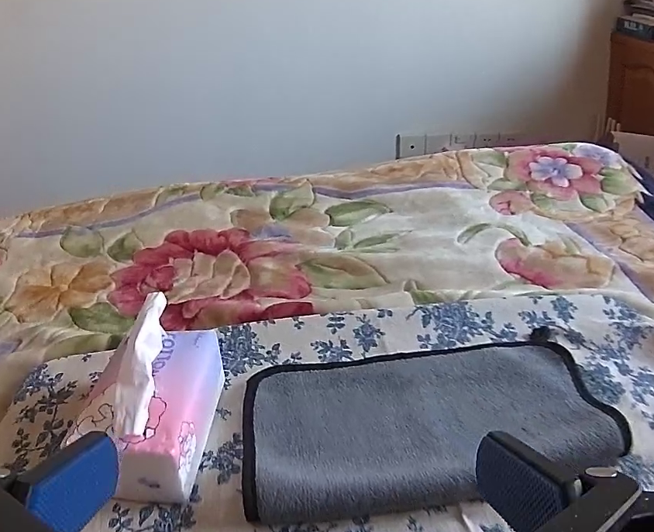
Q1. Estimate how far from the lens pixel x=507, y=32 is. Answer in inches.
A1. Estimated at 62.6 inches.

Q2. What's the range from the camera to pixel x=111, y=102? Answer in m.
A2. Approximately 1.525 meters.

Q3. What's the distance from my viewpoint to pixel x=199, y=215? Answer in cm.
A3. It's 86.3 centimeters away.

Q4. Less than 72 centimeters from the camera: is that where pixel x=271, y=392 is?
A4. Yes.

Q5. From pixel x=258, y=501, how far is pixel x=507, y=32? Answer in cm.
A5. Roughly 162.2 centimeters.

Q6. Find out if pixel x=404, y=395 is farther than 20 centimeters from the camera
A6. Yes.

